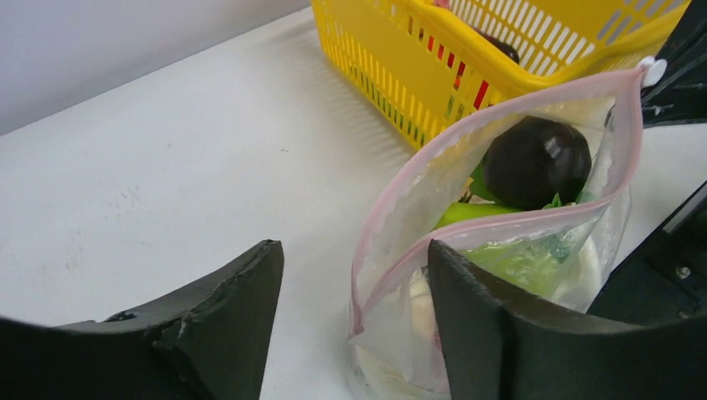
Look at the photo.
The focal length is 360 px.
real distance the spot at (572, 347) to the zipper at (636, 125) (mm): 201
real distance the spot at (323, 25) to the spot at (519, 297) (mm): 589
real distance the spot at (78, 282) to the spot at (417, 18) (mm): 518
